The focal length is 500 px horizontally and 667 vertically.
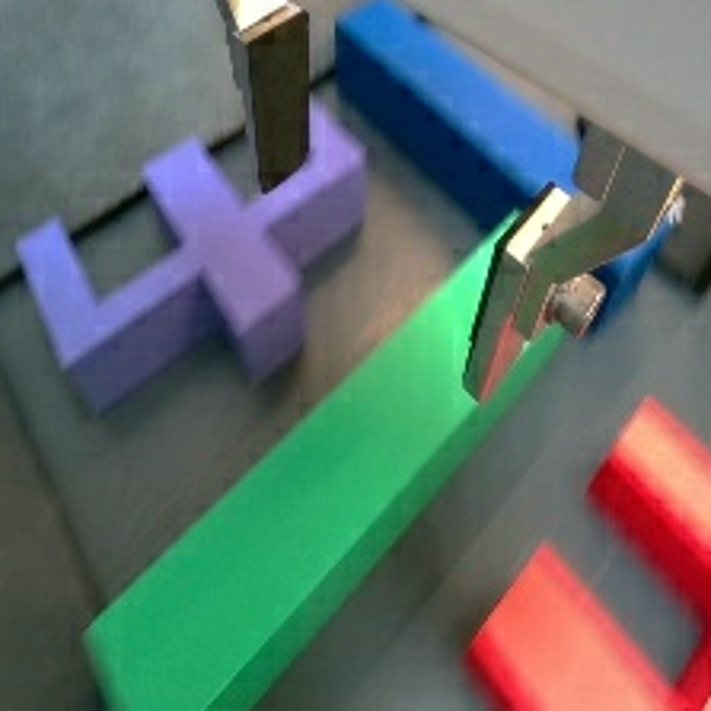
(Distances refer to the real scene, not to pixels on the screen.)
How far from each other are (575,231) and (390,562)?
0.12 metres

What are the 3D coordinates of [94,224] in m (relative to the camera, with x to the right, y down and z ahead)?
(-0.143, -0.054, 0.267)

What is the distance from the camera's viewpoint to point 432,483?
0.626 ft

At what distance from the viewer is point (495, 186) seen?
0.812 feet

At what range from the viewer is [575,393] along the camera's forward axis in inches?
8.88

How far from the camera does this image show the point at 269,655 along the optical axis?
0.503 ft

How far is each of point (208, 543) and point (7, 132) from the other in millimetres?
203

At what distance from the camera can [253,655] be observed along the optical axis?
0.466 ft

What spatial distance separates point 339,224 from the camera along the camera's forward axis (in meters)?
0.26

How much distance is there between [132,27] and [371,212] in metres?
0.15

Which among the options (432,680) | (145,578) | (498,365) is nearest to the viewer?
(498,365)

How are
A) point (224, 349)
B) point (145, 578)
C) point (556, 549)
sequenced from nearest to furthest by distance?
point (145, 578)
point (556, 549)
point (224, 349)

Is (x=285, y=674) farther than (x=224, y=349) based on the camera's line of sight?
No

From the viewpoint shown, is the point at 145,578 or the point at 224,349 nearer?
the point at 145,578

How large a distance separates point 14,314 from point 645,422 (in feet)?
0.94

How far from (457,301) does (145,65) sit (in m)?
0.20

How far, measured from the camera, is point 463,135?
0.825ft

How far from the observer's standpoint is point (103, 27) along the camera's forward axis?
0.864ft

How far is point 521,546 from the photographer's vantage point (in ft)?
0.64

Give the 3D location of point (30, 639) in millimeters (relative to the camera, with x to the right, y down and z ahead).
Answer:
(-103, 67, 153)

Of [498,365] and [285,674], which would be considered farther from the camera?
[285,674]

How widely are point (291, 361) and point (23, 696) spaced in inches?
5.28

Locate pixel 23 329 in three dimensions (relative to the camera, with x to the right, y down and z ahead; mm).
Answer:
(-163, -9, 239)
